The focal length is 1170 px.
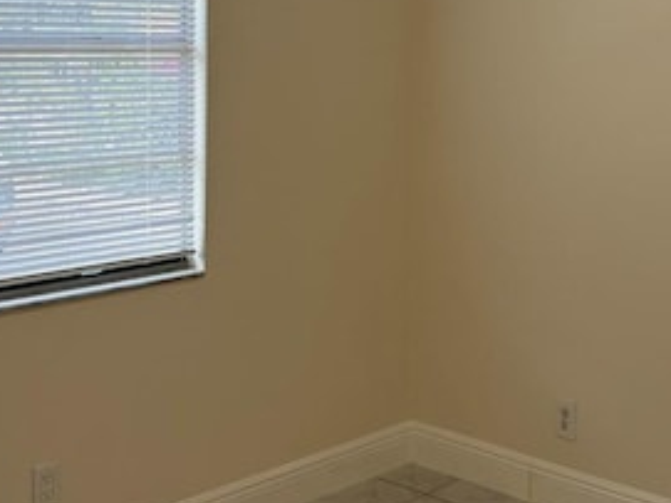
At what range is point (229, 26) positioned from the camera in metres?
3.54

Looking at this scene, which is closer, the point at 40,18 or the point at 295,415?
the point at 40,18

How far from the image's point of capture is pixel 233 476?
3.82m

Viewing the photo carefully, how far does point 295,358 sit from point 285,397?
0.43 feet

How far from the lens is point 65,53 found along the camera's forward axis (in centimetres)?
321

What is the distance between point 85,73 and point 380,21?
116cm

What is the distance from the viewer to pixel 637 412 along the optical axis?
367 cm

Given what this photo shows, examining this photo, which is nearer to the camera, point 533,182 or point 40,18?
point 40,18

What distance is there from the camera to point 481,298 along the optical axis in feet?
13.4

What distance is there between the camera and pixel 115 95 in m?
3.34

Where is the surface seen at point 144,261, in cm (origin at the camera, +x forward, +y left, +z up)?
(351, 55, -2)

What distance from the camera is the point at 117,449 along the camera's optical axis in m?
3.49

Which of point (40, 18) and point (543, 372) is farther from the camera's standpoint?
point (543, 372)

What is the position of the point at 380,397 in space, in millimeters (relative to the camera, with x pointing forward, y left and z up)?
(4269, -164, -517)

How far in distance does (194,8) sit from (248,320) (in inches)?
39.2

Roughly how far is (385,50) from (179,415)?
4.60 feet

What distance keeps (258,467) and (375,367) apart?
584 millimetres

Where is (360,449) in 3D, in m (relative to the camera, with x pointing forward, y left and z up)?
(4.19, -0.09, -0.68)

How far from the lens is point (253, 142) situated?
12.1ft

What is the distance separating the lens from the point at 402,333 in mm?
4324

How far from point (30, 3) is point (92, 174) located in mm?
507
